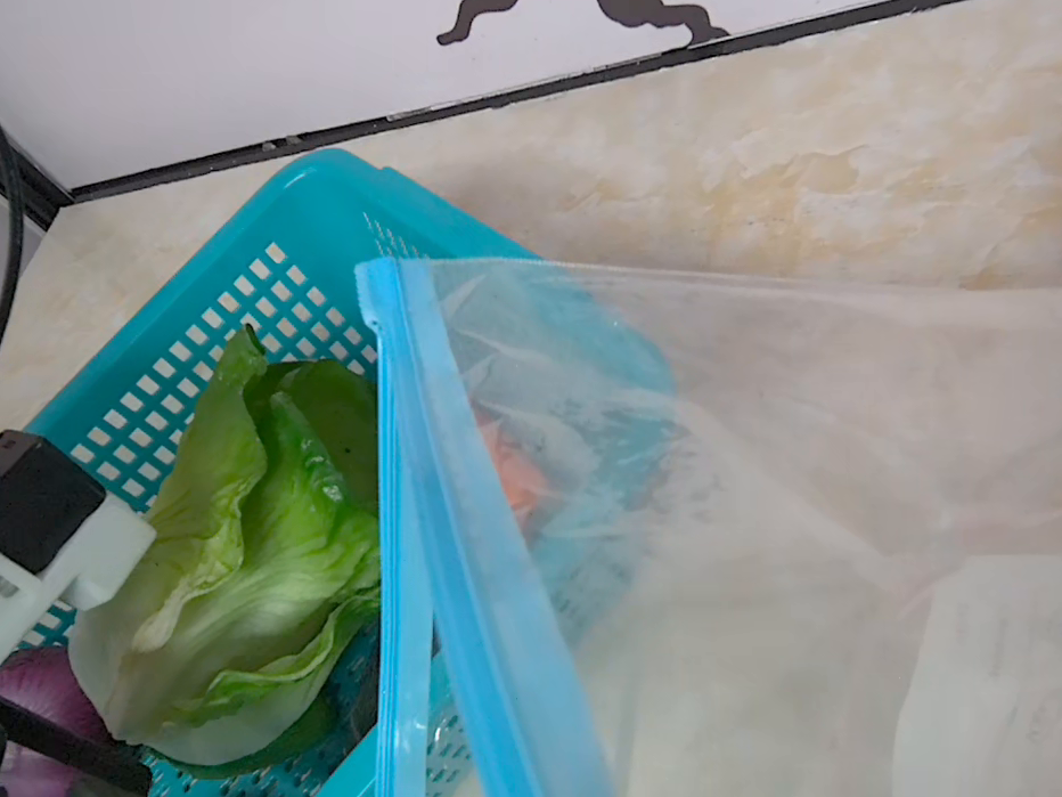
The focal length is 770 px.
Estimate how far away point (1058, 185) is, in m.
0.33
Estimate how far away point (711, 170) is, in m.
0.41
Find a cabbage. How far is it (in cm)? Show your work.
Pixel: (251, 564)
Endpoints: (159, 754), (339, 363)
Size in pixels = sqrt((339 - 159)^2 + (754 - 363)^2) = 430 px
Physical size: about 16.2 cm
Distance from the camera = focal length * physical size / size in pixels = 770 * 16.2 / 430 = 29.0 cm
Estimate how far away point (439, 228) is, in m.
0.30
